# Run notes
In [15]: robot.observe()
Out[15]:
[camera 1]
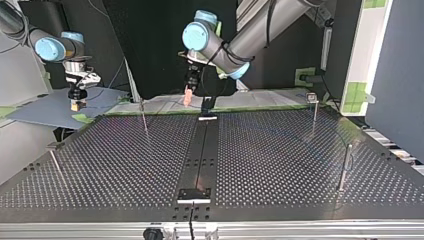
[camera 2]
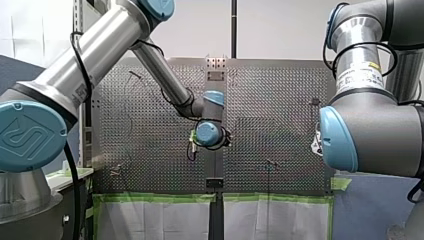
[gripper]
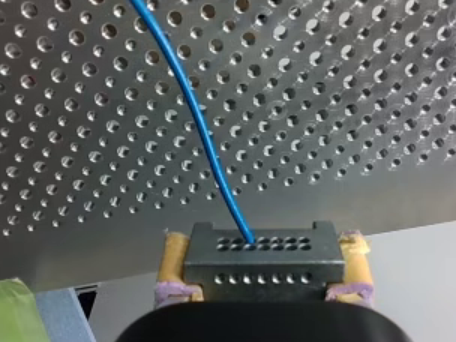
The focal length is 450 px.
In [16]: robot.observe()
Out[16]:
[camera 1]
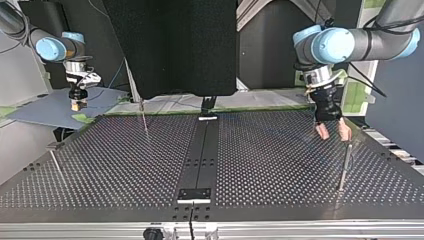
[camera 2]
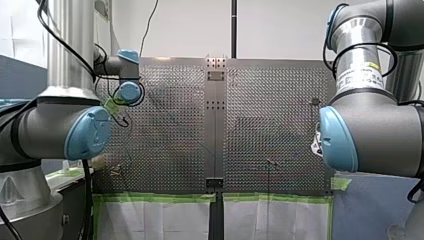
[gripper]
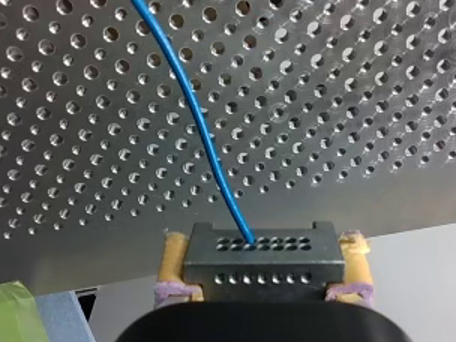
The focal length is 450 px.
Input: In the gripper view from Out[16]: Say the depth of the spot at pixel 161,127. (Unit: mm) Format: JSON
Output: {"value_mm": 306}
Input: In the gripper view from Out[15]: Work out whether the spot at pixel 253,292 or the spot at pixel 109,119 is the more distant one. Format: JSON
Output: {"value": "spot at pixel 109,119"}
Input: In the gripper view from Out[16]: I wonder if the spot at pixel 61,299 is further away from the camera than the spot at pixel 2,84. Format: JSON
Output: {"value": true}
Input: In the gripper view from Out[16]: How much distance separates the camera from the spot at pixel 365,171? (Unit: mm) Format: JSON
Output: {"value_mm": 325}
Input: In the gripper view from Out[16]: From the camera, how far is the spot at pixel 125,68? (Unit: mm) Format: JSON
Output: {"value_mm": 288}
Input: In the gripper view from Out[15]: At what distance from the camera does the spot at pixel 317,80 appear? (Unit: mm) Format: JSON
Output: {"value_mm": 288}
